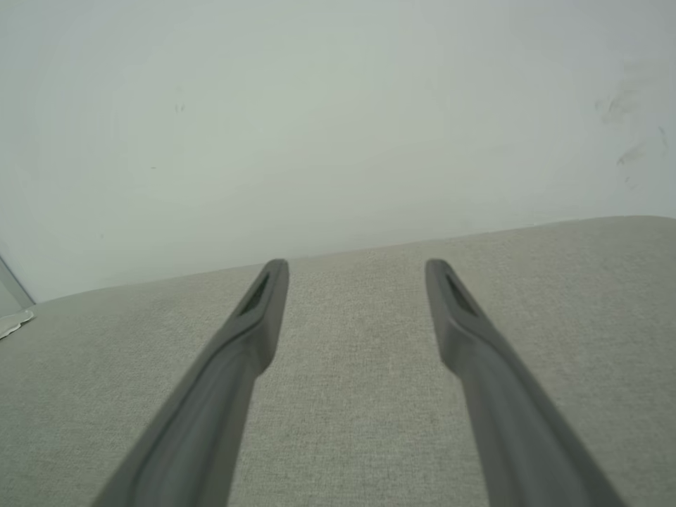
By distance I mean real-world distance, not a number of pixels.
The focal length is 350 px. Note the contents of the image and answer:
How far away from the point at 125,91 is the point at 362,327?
0.629 meters

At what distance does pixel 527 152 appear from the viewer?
56.6cm

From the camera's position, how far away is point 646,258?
0.334 m

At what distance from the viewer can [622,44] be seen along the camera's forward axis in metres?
0.472

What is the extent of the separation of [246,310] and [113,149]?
766mm

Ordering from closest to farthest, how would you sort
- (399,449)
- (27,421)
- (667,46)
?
(399,449)
(27,421)
(667,46)

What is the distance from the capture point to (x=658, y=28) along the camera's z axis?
17.91 inches

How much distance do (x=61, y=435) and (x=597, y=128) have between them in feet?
2.608

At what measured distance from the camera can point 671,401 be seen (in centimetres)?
20.4

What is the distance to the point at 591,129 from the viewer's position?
532 millimetres

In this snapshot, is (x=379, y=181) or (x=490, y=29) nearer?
(x=490, y=29)

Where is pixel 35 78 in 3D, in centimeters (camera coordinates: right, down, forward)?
(-57.7, -33.4, 64.3)

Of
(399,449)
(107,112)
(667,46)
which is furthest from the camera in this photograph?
(107,112)

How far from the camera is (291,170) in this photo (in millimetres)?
649

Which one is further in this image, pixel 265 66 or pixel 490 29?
pixel 265 66

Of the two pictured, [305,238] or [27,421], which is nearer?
[27,421]

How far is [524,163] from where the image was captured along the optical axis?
575mm

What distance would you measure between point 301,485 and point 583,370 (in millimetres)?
213

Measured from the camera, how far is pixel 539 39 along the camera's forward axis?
48.9 centimetres

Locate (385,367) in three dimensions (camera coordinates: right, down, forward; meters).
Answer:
(0.039, 0.094, 0.281)

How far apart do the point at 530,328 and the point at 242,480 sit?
9.84 inches

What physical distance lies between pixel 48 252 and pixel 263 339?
3.386ft

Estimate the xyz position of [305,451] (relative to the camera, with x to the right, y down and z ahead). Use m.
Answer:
(-0.022, 0.136, 0.235)
